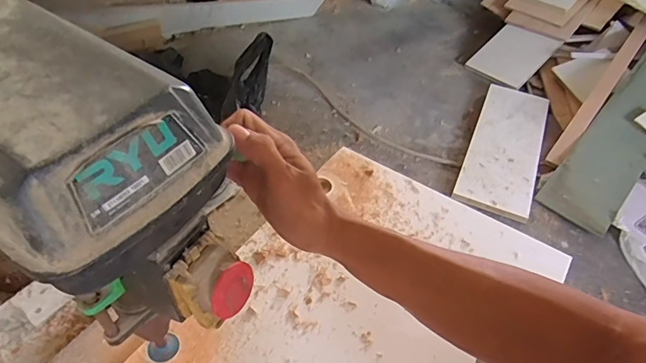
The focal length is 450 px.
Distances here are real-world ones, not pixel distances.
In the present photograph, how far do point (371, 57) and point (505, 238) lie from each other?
0.939 meters

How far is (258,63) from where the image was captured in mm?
1151

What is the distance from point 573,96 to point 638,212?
391 mm

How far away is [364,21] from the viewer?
1.624 meters

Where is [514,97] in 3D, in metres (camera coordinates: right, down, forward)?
(0.533, -0.235, 1.254)

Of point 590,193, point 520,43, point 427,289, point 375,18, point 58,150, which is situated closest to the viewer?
point 58,150

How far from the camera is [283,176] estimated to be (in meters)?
0.352

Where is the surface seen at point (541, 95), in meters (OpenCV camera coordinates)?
(0.623, -0.245, 1.288)

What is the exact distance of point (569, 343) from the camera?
1.091 ft

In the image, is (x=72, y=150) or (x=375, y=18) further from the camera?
(x=375, y=18)

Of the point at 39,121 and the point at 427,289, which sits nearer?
the point at 39,121

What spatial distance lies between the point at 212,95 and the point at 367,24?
0.702 metres

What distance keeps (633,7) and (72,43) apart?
149.7 centimetres

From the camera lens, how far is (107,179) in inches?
9.85

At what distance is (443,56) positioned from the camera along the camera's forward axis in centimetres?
147.3

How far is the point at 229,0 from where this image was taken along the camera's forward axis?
1.351 meters

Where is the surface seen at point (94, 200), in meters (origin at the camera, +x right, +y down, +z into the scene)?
(-0.125, 0.010, 0.246)

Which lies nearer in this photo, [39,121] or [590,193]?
[39,121]

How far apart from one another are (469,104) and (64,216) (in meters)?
1.181

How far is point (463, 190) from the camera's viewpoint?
1.019 m

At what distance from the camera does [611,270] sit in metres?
0.912

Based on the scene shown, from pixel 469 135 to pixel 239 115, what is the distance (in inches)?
36.37

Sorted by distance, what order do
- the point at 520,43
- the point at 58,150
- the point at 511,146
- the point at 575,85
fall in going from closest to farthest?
the point at 58,150 < the point at 511,146 < the point at 575,85 < the point at 520,43
